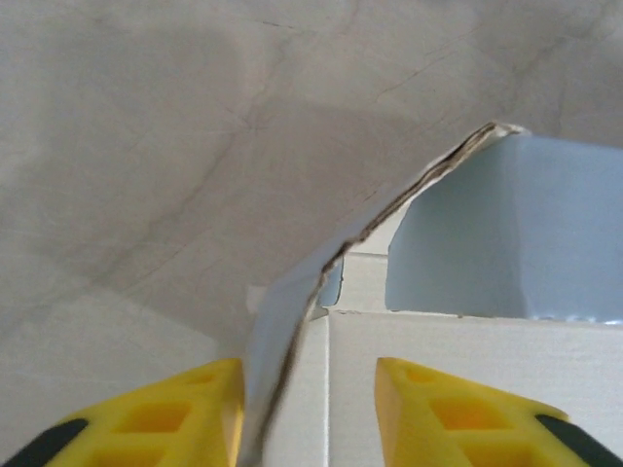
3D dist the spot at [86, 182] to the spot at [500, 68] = 9.6 inches
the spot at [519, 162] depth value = 2.4 inches
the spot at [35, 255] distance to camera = 6.4 inches
